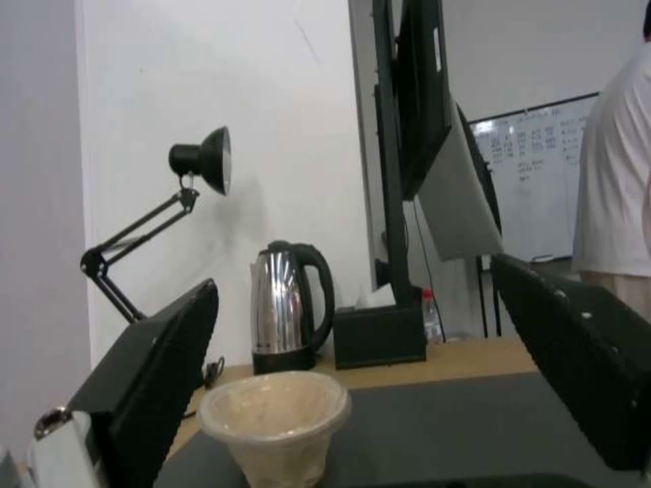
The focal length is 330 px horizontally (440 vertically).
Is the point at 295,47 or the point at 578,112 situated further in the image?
the point at 578,112

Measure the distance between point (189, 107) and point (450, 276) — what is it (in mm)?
2483

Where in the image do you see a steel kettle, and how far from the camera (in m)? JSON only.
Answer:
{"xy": [289, 306], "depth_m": 0.763}

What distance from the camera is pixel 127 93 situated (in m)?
1.00

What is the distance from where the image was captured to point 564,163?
2437mm

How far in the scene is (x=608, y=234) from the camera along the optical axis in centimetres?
115.7

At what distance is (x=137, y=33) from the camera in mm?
1005

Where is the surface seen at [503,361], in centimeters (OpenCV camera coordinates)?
(35.0, 16.9, 64.7)

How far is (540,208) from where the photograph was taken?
2.47 m

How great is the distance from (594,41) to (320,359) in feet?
9.78

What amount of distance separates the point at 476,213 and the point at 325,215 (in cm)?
116.1

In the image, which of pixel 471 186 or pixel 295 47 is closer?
pixel 295 47

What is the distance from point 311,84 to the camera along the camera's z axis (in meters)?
0.92

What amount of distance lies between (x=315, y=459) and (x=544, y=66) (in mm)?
3065

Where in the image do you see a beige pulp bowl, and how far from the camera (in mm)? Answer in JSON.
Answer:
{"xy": [274, 423], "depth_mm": 421}

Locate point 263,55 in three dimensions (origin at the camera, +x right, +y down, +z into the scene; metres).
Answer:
(-0.178, -0.411, 0.941)

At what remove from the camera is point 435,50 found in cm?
81.9

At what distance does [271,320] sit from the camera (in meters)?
0.75

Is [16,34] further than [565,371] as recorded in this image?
Yes
